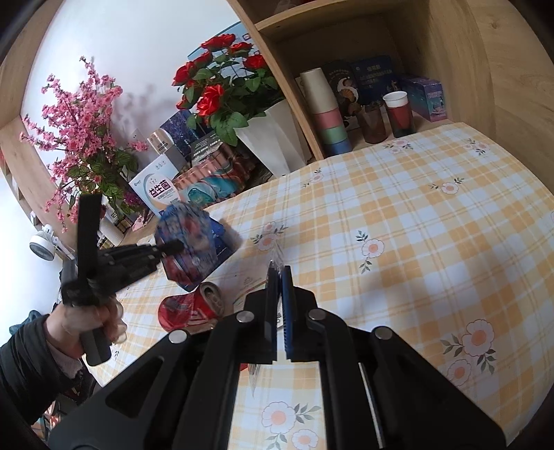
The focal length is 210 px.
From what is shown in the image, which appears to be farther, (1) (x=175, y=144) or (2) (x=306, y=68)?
(1) (x=175, y=144)

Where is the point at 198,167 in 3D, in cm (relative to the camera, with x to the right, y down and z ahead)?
(-22.0, -15.2, 54.9)

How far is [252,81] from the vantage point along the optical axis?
1.265 ft

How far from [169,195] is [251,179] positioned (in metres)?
0.342

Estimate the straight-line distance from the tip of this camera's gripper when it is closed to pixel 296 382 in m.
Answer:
0.139

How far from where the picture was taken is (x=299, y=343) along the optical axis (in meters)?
0.068

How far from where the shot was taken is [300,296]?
0.313 ft

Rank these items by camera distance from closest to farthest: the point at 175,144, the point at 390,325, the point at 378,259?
the point at 390,325, the point at 378,259, the point at 175,144

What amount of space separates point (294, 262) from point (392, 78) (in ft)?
2.241

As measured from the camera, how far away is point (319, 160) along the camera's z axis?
491 millimetres

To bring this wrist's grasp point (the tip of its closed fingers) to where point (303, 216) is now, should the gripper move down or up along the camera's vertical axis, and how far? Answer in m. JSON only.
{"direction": "up", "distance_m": 0.046}

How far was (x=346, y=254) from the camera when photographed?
270mm

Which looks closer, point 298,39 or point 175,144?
point 298,39

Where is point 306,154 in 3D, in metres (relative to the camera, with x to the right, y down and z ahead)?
(0.077, -0.180, 0.552)

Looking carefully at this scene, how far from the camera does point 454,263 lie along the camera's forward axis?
17.7 centimetres

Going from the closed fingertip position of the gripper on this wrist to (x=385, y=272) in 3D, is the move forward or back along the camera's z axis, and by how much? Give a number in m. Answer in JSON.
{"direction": "forward", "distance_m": 0.093}

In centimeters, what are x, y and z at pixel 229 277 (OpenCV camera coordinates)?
(-8.2, 9.3, 34.5)

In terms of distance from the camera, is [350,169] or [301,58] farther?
[301,58]

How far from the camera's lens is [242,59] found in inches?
18.41

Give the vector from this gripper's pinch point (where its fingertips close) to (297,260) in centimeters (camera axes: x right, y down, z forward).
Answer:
(2.8, 2.0, 17.4)

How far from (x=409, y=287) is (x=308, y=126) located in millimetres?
378

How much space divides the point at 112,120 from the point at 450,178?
1.396 m

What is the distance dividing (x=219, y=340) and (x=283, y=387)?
17.5cm

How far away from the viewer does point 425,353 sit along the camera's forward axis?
134 millimetres

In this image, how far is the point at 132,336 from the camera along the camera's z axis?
33.9cm

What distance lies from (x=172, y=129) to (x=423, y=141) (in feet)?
2.592

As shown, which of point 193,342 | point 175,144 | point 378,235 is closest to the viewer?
point 193,342
